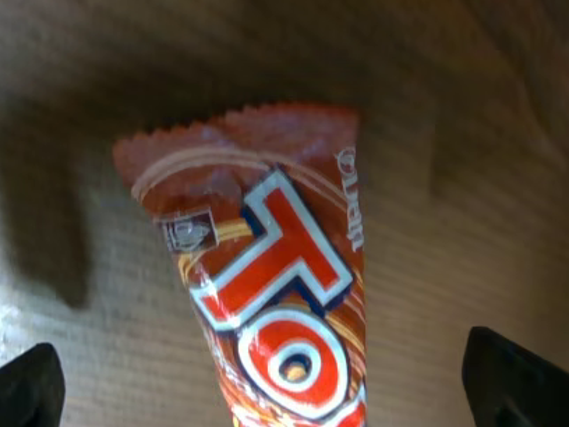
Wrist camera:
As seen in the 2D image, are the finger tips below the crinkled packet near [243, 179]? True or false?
true

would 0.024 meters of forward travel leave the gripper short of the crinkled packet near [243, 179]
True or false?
false

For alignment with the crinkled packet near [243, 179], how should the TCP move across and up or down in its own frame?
0.002 meters left and 0.039 meters up

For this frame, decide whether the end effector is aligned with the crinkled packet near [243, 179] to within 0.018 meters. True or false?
false

